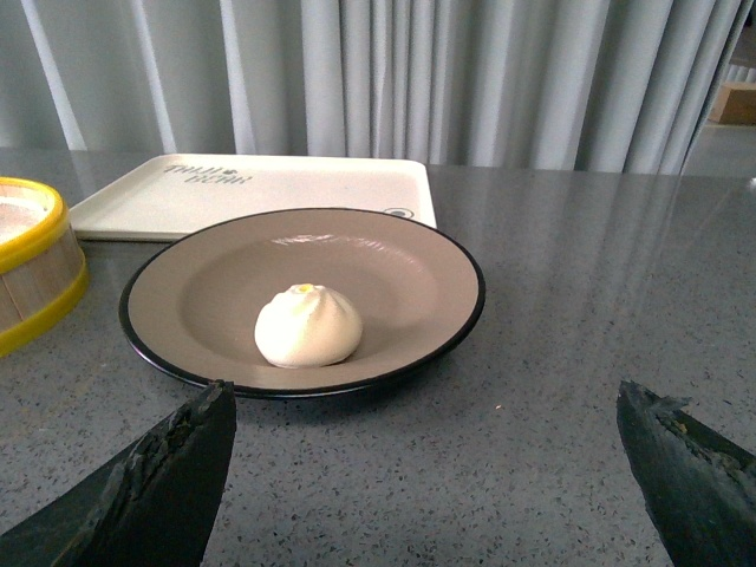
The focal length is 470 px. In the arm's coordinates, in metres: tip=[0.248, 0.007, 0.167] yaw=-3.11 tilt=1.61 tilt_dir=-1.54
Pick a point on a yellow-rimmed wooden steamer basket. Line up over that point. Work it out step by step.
Yellow-rimmed wooden steamer basket: at (30, 266)
Spot straight below the gripper: below the image
Offset right in the image ≈ -0.246 m
Offset up in the image ≈ 0.206 m
Image right, in the arm's axes = (cos(yaw), sin(yaw)) = (cos(-3.11), sin(-3.11)) = (-1.000, -0.032)
Image up, in the arm's axes = (-sin(yaw), cos(yaw)) = (0.032, -1.000)
Move = offset right * image right + offset up * image up = -0.246 * (-1.000, -0.032) + 0.206 * (0.032, -1.000) = (0.253, -0.198) m
New position = tip + move = (0.248, 0.007) + (0.253, -0.198) = (0.501, -0.191) m
Distance to move = sqrt(0.253^2 + (-0.198)^2) = 0.321 m
Lined up before the move (within 0.02 m)? 0.321 >= 0.02, so no
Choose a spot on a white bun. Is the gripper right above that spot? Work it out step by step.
White bun: at (308, 327)
Spot straight below the gripper: below the image
Offset right in the image ≈ -0.045 m
Offset up in the image ≈ 0.122 m
Image right, in the arm's axes = (cos(yaw), sin(yaw)) = (cos(-3.11), sin(-3.11)) = (-1.000, -0.032)
Image up, in the arm's axes = (-sin(yaw), cos(yaw)) = (0.032, -1.000)
Move = offset right * image right + offset up * image up = -0.045 * (-1.000, -0.032) + 0.122 * (0.032, -1.000) = (0.049, -0.121) m
New position = tip + move = (0.248, 0.007) + (0.049, -0.121) = (0.297, -0.114) m
Distance to move = sqrt(0.049^2 + (-0.121)^2) = 0.131 m
Lined up (within 0.02 m)? 0.131 >= 0.02, so no
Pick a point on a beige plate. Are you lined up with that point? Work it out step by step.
Beige plate: at (390, 278)
Spot straight below the gripper: below the image
Offset right in the image ≈ -0.002 m
Offset up in the image ≈ 0.239 m
Image right, in the arm's axes = (cos(yaw), sin(yaw)) = (cos(-3.11), sin(-3.11)) = (-1.000, -0.032)
Image up, in the arm's axes = (-sin(yaw), cos(yaw)) = (0.032, -1.000)
Move = offset right * image right + offset up * image up = -0.002 * (-1.000, -0.032) + 0.239 * (0.032, -1.000) = (0.010, -0.239) m
New position = tip + move = (0.248, 0.007) + (0.010, -0.239) = (0.258, -0.232) m
Distance to move = sqrt(0.010^2 + (-0.239)^2) = 0.239 m
Lined up (within 0.02 m)? 0.239 >= 0.02, so no
